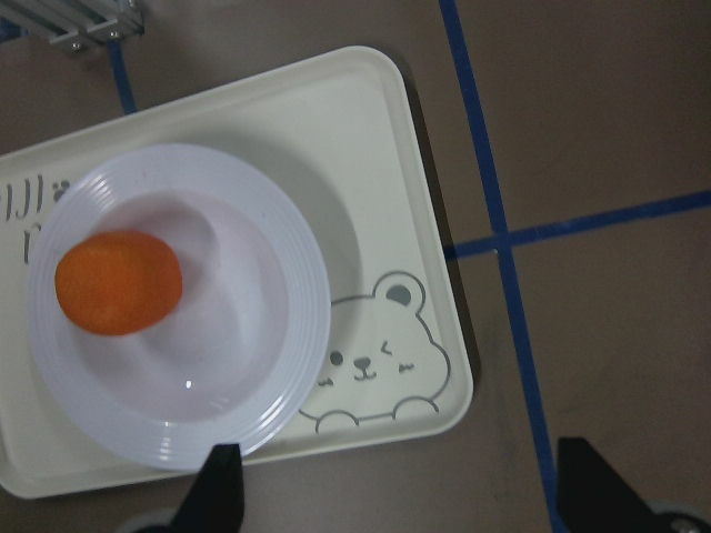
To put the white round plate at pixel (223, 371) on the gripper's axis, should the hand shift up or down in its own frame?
down
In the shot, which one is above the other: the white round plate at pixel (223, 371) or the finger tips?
the white round plate at pixel (223, 371)
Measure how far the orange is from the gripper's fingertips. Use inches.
about 9.0 inches
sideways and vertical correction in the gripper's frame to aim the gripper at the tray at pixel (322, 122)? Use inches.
1.5 inches to the left; 5.5 inches up
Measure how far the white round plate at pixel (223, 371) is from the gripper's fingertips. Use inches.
about 9.5 inches
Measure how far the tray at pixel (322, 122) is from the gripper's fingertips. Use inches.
about 10.0 inches
